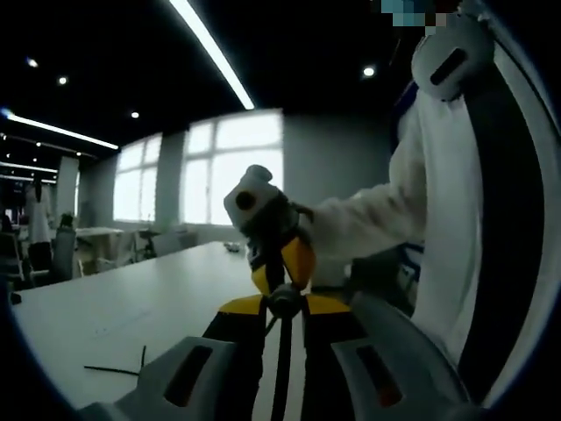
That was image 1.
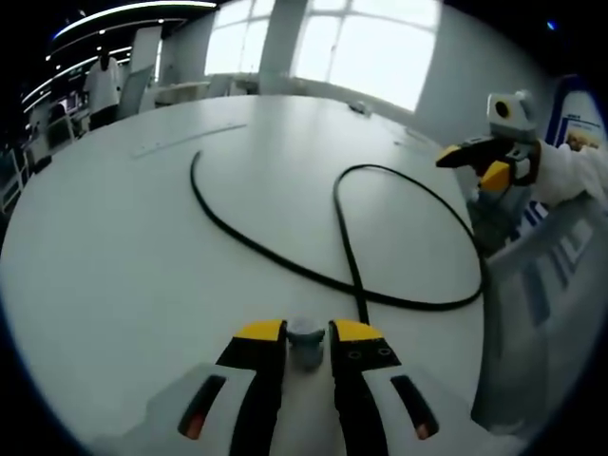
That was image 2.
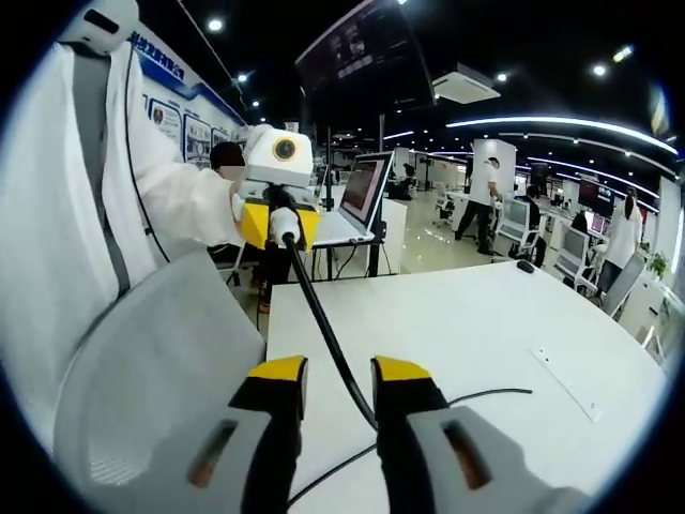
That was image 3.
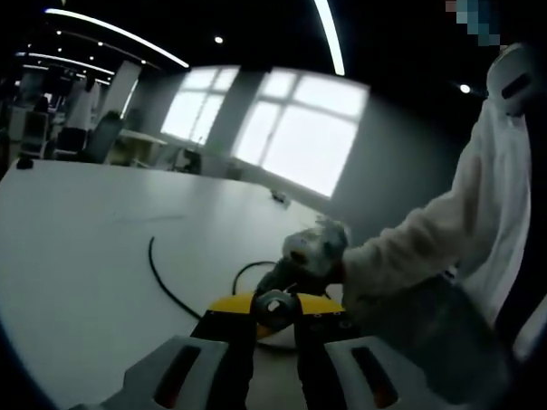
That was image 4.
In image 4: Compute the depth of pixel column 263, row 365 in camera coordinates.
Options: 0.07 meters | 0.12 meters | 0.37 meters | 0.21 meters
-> 0.21 meters
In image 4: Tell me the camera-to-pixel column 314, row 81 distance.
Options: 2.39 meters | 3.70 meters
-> 2.39 meters
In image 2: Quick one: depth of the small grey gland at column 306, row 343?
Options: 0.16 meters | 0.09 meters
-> 0.09 meters
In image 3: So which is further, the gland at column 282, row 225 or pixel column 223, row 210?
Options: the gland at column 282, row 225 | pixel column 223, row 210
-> pixel column 223, row 210
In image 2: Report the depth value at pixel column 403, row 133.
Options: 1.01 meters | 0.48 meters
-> 1.01 meters
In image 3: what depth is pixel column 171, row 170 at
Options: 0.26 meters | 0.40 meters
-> 0.26 meters
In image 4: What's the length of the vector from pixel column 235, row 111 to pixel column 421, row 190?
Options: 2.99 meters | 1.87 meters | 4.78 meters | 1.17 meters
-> 2.99 meters
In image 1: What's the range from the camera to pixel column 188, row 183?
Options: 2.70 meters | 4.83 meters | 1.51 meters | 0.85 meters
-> 2.70 meters
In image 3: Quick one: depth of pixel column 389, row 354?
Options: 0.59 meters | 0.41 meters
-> 0.41 meters
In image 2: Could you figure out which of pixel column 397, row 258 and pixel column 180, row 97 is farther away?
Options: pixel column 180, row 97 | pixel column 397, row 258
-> pixel column 180, row 97
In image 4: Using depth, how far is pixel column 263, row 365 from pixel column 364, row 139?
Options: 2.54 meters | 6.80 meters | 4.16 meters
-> 2.54 meters
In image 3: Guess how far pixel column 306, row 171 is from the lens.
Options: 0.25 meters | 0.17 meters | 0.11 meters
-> 0.25 meters
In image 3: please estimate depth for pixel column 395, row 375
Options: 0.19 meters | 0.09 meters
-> 0.09 meters
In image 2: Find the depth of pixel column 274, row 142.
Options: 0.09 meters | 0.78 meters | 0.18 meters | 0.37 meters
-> 0.37 meters
